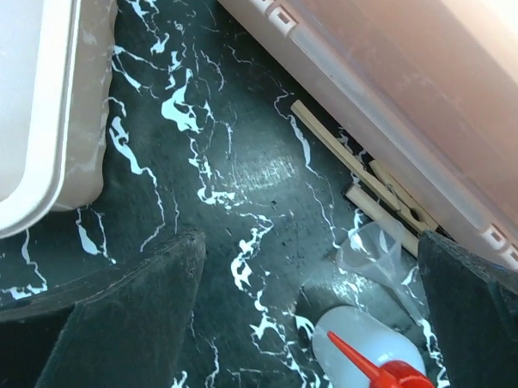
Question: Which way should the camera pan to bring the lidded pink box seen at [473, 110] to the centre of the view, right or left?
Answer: Right.

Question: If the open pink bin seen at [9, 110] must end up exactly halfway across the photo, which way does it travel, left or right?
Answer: Right.

